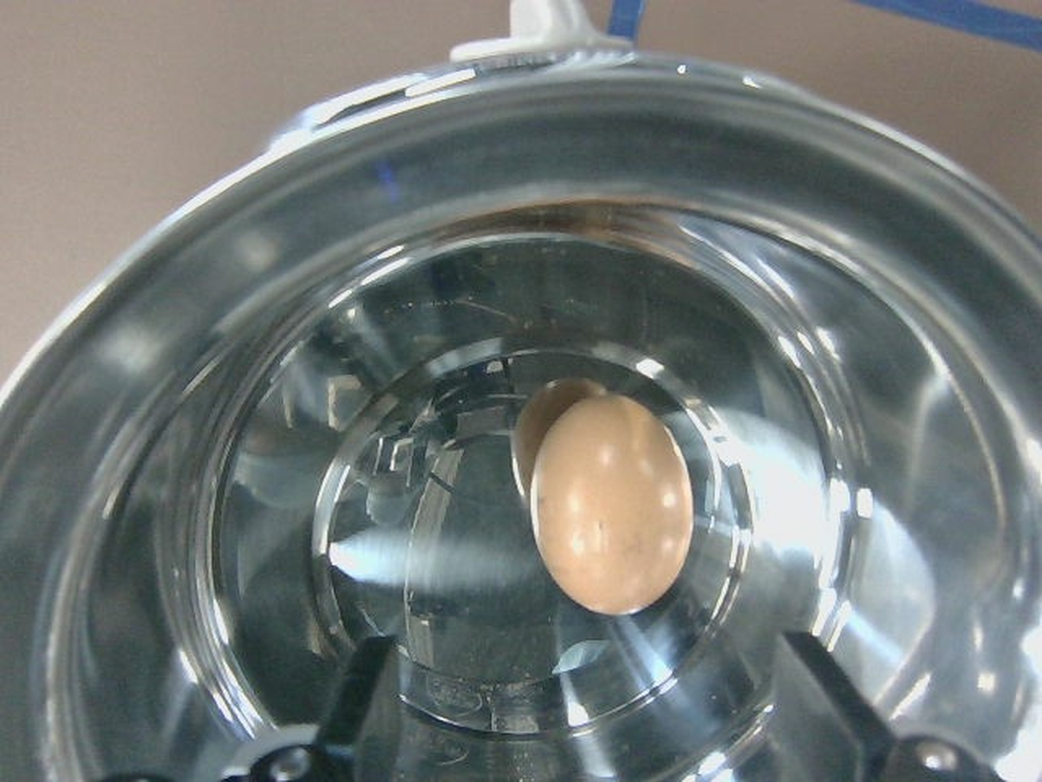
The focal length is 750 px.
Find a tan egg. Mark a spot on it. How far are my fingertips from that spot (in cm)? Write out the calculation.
Where the fingertips would meet: pixel (583, 664), depth: about 16.0 cm
Tan egg: pixel (612, 504), depth: about 19.6 cm
Ahead = object depth - fingertip depth = 19.6 - 16.0 = 3.6 cm
Right of the fingertips: about 1.0 cm
Down from the fingertips: about -2.9 cm
Distance = sqrt(ahead^2 + right^2 + down^2) = sqrt(3.6^2 + 1.0^2 + (-2.9)^2) = 4.7 cm
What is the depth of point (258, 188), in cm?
11.3
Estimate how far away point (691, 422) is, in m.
0.234
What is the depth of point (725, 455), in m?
0.238
